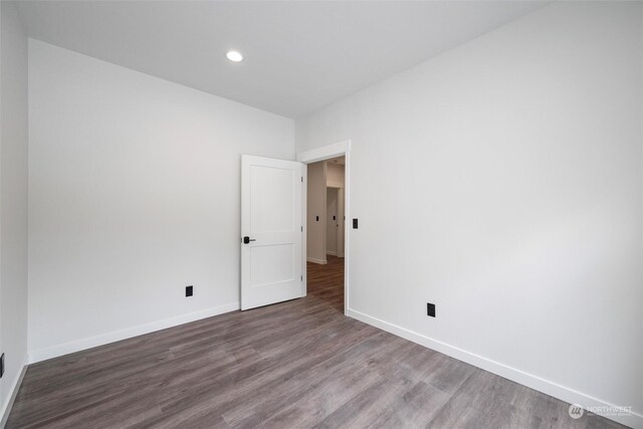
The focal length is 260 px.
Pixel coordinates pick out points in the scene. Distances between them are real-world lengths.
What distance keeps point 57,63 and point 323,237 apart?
5.10 meters

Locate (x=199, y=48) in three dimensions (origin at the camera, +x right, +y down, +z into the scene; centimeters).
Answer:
(-104, -142, 221)

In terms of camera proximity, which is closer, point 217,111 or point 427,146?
point 427,146

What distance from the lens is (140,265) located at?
102 inches

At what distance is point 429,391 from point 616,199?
1.66m

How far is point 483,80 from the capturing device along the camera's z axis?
2.06 m

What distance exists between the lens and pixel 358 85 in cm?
287

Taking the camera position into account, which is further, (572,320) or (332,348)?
(332,348)

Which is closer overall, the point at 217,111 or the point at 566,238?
the point at 566,238

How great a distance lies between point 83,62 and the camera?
2.31 m

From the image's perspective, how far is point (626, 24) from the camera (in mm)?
1492

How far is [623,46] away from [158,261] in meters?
3.94

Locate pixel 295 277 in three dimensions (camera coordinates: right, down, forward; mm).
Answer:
(-364, 899, 3676)

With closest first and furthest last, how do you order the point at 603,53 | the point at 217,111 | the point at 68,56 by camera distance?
the point at 603,53 → the point at 68,56 → the point at 217,111

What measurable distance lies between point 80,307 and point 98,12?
2.36m

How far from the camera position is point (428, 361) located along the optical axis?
2.15 m

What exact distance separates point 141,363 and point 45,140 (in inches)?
78.8

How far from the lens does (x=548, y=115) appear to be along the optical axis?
1.75m

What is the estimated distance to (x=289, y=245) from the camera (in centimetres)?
364

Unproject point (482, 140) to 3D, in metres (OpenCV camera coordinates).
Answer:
(1.28, -0.59, 2.05)

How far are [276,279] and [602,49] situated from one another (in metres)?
3.54

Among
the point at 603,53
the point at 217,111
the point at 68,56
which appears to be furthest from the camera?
the point at 217,111

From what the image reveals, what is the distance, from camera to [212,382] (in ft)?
6.15
